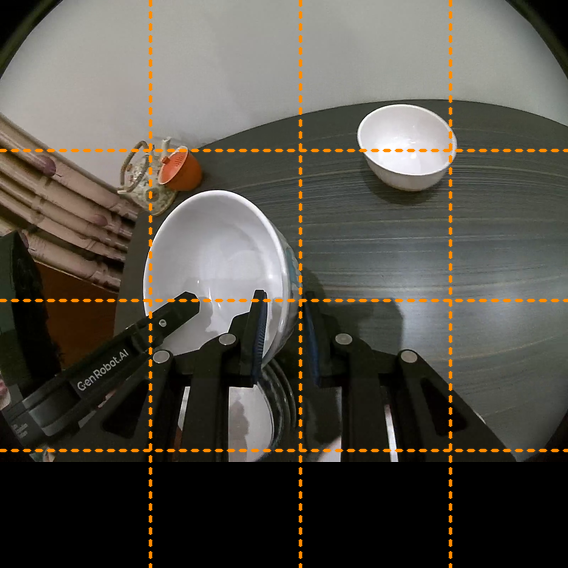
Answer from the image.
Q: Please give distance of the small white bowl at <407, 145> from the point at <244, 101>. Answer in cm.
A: 28.3cm.
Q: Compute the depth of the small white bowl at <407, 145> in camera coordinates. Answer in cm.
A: 23.2cm.
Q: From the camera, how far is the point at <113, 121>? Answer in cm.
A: 35.1cm.
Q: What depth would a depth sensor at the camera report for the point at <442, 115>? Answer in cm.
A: 23.4cm.
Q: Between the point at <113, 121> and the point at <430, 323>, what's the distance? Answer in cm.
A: 70.3cm.
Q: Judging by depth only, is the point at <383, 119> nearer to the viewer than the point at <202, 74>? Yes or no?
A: Yes.
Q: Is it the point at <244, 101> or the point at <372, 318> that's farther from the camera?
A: The point at <244, 101>.
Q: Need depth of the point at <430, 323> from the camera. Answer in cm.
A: 17.6cm.
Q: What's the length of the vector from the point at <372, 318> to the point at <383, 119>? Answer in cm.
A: 23.3cm.
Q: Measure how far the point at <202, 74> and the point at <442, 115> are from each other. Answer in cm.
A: 39.8cm.
